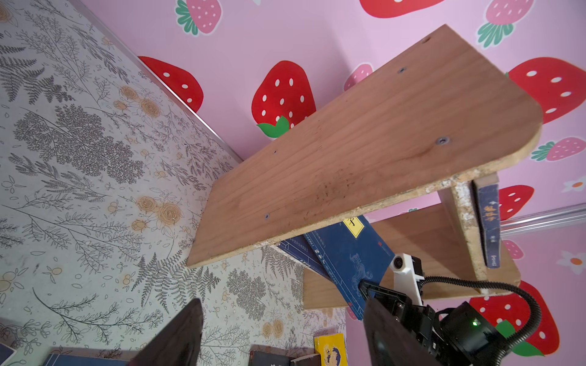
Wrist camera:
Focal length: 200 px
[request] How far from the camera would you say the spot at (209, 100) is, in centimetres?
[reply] About 53 cm.
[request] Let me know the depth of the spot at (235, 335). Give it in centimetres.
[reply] That's 42 cm.
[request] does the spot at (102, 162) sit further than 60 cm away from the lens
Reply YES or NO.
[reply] NO
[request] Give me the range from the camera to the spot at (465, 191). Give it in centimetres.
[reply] Close to 20 cm.
